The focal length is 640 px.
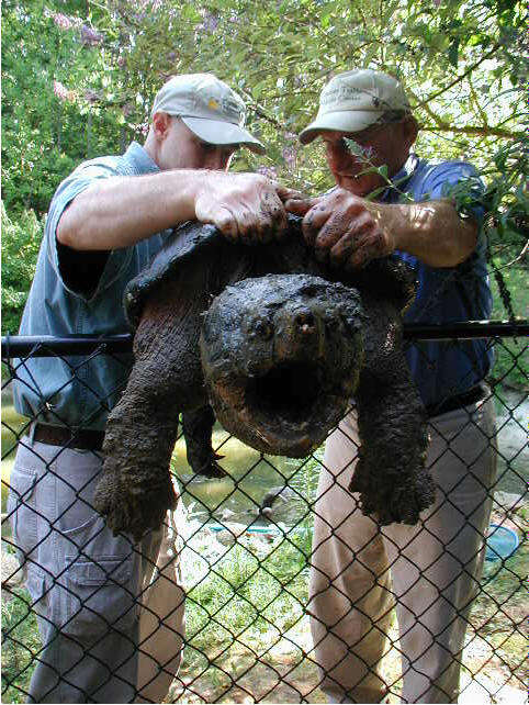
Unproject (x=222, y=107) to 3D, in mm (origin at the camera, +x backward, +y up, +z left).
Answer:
(-1953, 744, 128)

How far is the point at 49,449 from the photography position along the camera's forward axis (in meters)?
1.76

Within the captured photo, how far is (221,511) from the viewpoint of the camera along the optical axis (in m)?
5.25

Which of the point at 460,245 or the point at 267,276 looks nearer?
the point at 267,276

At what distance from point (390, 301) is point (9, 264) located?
995 centimetres

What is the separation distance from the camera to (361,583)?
224 centimetres

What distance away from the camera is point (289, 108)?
2.99 meters

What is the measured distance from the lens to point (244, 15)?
10.2 feet

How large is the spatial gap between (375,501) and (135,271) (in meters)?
0.85

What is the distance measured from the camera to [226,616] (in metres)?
3.22

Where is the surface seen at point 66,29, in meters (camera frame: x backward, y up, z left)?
(-10.62, 5.33, 3.27)

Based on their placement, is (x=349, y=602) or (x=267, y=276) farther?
(x=349, y=602)

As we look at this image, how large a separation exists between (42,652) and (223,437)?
5946 mm

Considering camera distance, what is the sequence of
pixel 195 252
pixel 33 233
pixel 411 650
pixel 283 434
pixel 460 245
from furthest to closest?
1. pixel 33 233
2. pixel 411 650
3. pixel 460 245
4. pixel 195 252
5. pixel 283 434

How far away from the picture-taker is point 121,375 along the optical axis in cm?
170

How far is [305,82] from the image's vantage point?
10.3ft

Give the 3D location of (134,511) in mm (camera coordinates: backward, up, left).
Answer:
(-1226, -302, 248)

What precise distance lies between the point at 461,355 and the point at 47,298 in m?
1.21

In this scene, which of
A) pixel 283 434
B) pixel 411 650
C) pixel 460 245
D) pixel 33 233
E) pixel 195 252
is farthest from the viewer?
pixel 33 233

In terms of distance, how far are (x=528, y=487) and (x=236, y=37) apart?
2.38 metres

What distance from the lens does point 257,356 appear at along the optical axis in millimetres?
1009

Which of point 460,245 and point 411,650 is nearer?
point 460,245

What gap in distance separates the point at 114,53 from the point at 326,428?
7198mm
